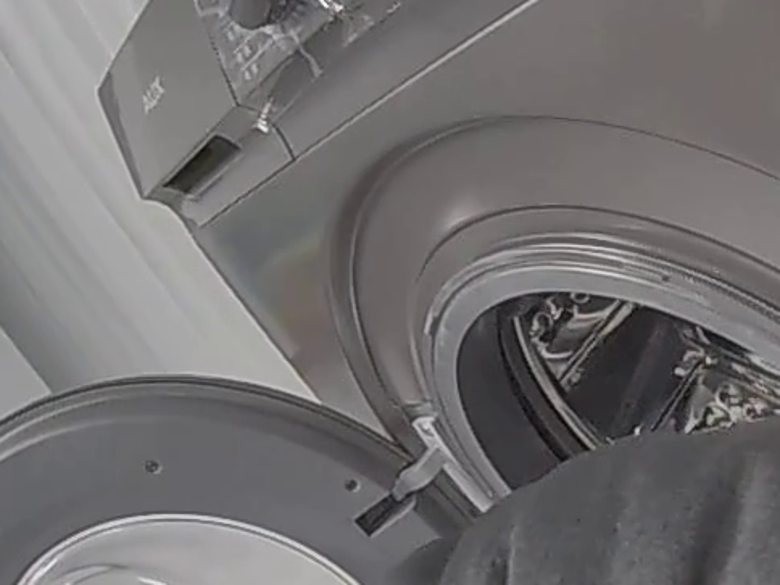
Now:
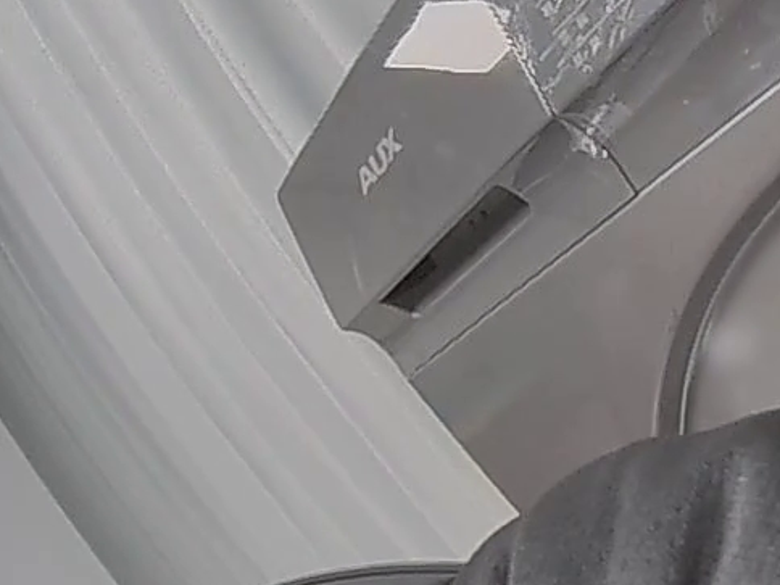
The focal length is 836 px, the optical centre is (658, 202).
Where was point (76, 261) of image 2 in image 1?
out of view
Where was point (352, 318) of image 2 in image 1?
[147, 192]
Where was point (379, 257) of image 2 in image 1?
[154, 161]
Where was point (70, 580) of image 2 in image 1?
out of view
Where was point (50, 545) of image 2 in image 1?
out of view
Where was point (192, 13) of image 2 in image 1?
out of view
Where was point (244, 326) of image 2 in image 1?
hidden
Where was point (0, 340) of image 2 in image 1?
out of view
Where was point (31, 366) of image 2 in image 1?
out of view
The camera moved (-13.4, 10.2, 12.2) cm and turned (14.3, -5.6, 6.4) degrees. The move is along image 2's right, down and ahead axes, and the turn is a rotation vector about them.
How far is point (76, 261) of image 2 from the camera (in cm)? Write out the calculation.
In image 1: out of view, so can't triangulate
Estimated depth ≈ 186.3 cm
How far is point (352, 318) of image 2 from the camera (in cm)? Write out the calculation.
In image 1: (147, 192)
Lens distortion: too large to triangulate
Estimated depth ≈ 40.1 cm
